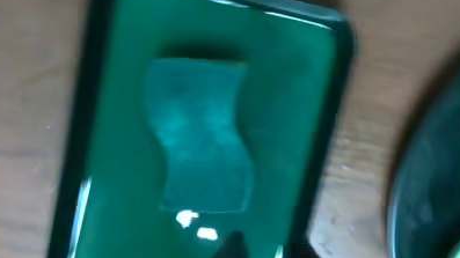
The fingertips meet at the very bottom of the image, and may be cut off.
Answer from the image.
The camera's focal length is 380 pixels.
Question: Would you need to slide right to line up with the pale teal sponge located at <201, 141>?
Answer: No

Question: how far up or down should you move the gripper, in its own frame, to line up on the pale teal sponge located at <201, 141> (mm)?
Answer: 66 millimetres down

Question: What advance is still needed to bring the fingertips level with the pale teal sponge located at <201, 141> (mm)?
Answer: 173 millimetres

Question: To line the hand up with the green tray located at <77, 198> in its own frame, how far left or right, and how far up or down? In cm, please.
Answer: 15.0 centimetres to the left, 11.6 centimetres down

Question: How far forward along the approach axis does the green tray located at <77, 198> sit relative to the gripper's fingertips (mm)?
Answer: 168 millimetres

